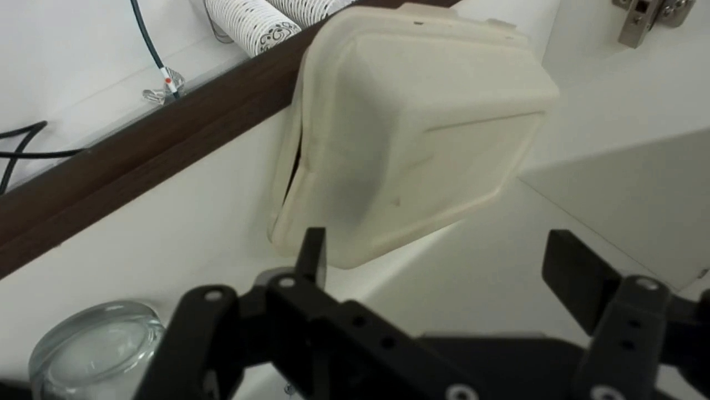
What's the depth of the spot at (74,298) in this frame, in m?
0.220 metres or so.
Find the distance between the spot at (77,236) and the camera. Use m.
Maybe 0.200 metres.
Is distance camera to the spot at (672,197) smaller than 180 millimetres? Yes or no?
No.
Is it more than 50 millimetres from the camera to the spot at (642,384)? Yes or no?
Yes.
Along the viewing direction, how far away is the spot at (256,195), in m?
About 0.262 metres.
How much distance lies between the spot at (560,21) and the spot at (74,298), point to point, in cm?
~43.3 centimetres
